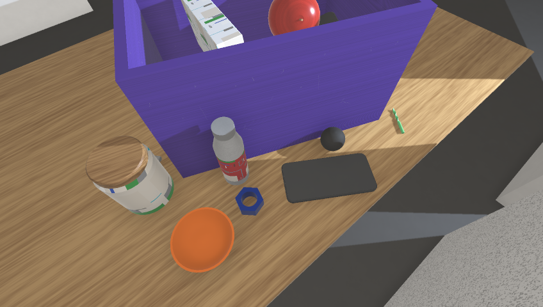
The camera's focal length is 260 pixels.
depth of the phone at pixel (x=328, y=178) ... 43 centimetres
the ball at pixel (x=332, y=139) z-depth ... 44 centimetres
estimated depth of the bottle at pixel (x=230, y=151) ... 35 centimetres
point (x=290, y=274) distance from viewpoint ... 37 centimetres
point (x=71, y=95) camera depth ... 56 centimetres
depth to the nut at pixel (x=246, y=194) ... 42 centimetres
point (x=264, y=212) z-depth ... 41 centimetres
